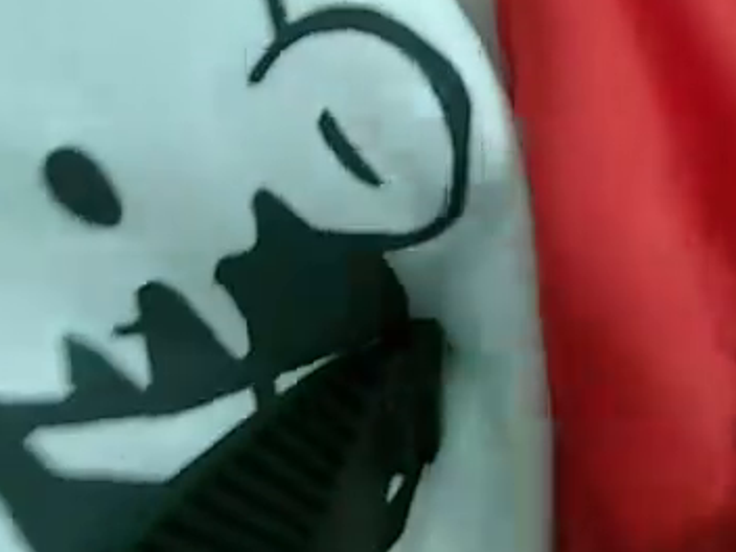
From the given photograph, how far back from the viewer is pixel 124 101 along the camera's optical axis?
0.138 m

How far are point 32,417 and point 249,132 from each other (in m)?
0.057

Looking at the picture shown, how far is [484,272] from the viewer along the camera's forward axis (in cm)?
12.9

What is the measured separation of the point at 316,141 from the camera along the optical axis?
0.433ft

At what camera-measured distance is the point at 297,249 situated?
139mm

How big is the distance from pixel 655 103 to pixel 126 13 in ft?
0.240

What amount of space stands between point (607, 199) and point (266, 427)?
0.164ft

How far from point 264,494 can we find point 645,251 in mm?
54

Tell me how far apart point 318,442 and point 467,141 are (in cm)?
4.4

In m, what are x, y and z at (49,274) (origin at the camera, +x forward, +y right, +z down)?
(0.148, -0.047, 0.000)

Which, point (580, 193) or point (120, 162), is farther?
point (120, 162)

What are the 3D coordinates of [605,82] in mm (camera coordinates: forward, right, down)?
(118, 30, -25)

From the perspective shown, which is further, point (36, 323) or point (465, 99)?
point (36, 323)

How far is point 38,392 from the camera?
0.152 m

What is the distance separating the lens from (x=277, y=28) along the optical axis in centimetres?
12.8

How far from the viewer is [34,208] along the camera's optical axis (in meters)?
0.145

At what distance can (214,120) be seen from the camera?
0.443 ft

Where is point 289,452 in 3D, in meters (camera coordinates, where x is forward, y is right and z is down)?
(0.106, -0.008, 0.019)

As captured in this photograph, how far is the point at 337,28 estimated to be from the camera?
12.6cm
